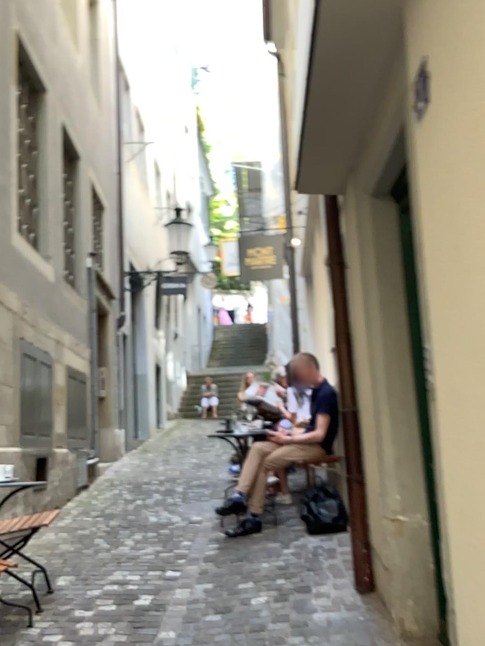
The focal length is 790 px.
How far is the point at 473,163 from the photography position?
1.93m

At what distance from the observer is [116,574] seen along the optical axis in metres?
4.91

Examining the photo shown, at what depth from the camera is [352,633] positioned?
3.63 meters

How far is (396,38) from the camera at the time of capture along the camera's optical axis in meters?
2.75

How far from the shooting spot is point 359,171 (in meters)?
4.11

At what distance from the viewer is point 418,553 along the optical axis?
3405 millimetres

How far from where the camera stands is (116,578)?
15.8ft

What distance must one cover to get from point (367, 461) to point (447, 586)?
1.41 m

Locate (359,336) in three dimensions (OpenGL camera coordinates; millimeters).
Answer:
(593, -67, -3996)

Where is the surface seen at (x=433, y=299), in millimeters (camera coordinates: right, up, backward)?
(594, 73, -2460)

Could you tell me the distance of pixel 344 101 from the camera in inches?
132

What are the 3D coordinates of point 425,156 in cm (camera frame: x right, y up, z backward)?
(58, 52, -249)

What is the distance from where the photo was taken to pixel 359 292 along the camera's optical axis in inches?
158
